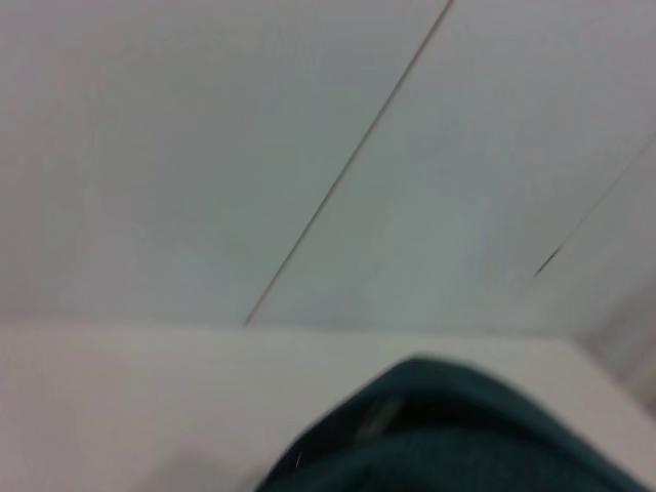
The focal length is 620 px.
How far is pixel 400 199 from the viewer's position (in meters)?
0.506

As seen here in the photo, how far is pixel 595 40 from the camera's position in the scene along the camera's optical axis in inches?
19.68

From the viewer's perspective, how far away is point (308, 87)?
15.34 inches

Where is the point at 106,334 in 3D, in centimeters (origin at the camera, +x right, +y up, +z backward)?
(-15.1, -6.0, -44.1)

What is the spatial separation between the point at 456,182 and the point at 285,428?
0.246 m

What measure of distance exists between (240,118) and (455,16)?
0.514 ft

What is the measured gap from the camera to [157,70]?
1.099 ft

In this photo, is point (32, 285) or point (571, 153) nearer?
point (32, 285)

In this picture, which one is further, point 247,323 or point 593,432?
point 593,432

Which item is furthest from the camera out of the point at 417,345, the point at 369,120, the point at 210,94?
the point at 417,345

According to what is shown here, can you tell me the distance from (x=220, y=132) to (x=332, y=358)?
11.01 inches

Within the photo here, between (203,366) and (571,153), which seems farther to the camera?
(571,153)

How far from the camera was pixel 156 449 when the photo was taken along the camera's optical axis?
0.384 m

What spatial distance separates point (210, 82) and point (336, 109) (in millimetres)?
92

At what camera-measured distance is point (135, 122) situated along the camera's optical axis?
0.349 metres

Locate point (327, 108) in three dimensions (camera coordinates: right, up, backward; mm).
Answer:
(4, 92, -407)

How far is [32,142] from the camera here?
331 millimetres

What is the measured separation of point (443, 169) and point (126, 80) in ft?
0.885

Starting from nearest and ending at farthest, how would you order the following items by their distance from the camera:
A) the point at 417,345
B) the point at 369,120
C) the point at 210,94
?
the point at 210,94
the point at 369,120
the point at 417,345

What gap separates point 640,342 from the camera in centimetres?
112.7

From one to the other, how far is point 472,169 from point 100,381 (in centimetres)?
33.3

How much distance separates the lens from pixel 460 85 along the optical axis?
1.494 feet

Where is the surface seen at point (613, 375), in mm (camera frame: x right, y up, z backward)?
(549, -239, -1187)
